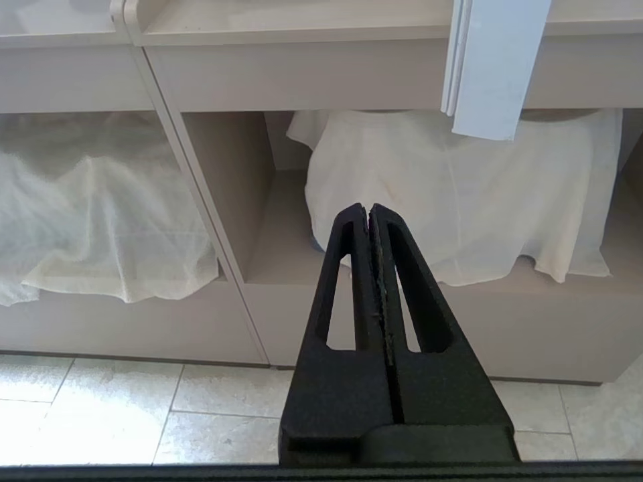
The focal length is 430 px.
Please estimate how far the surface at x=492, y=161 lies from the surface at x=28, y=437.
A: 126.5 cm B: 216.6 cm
A
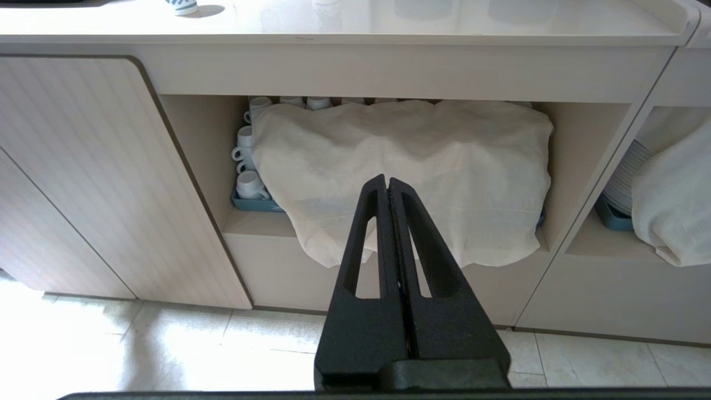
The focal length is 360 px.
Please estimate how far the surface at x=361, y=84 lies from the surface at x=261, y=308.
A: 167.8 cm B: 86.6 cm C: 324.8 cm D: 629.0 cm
B
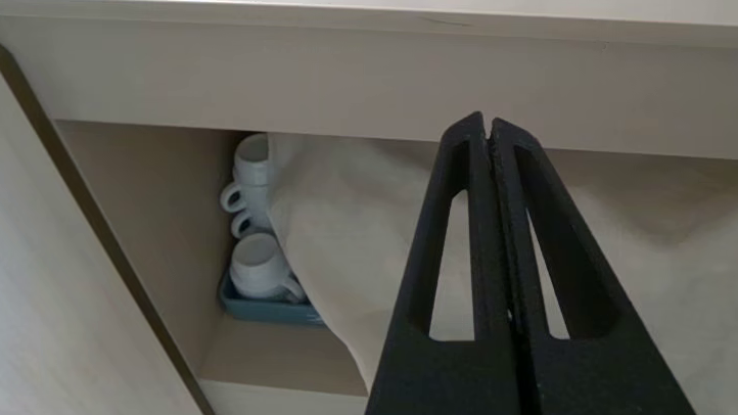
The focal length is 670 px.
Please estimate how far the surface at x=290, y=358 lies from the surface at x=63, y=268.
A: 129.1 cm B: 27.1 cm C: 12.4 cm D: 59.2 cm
B
